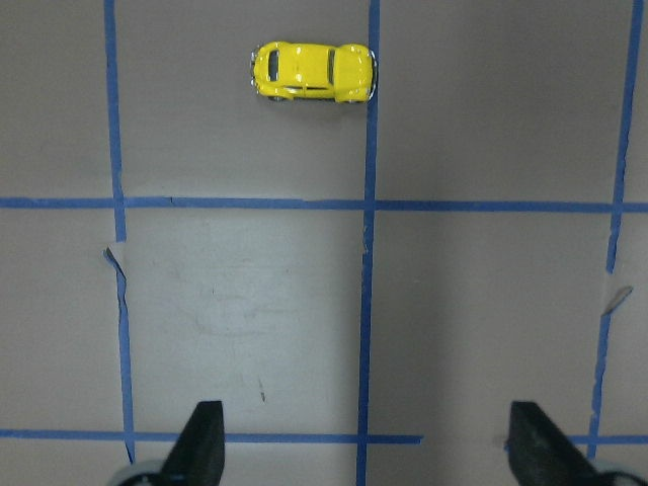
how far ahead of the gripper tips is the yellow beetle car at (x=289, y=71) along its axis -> About 27 cm
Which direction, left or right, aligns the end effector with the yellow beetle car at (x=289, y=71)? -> Left
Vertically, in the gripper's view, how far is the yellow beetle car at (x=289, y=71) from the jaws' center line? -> Up: 18 cm
